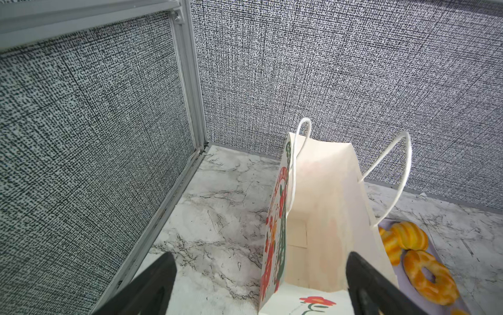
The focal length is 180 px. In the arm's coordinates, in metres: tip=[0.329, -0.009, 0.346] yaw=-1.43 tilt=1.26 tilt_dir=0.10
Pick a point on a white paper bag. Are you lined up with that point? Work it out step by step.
White paper bag: pixel (317, 183)
Where the gripper would land, going straight down: below the picture
Gap right in the picture ≈ 0.143 m
Gap up in the picture ≈ 0.193 m
Picture right, in the arm's axes = (cos(yaw), sin(yaw)) = (cos(-1.43), sin(-1.43)) = (0.140, -0.990)
Picture up, in the arm's axes = (-sin(yaw), cos(yaw)) = (0.990, 0.140)
Move = gap right × picture right + gap up × picture up = 0.143 × (0.140, -0.990) + 0.193 × (0.990, 0.140) = (0.211, -0.115) m
Target = tip + move = (0.329, -0.009) + (0.211, -0.115) = (0.540, -0.124) m
Distance to move = √(0.211² + (-0.115)²) = 0.240 m
Lined up (within 0.02 m)? 0.240 ≥ 0.02, so no
